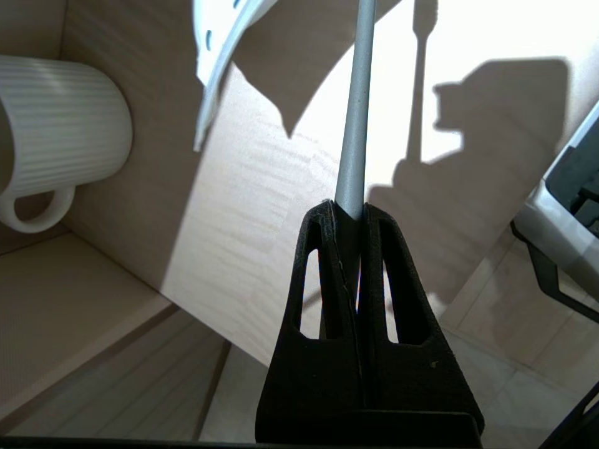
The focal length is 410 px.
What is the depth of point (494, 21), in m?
0.211
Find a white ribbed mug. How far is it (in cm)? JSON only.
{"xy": [25, 119], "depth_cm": 23.4}
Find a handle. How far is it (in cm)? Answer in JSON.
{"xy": [35, 225], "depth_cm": 30.4}
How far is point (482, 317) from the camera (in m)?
1.010
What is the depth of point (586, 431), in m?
0.353
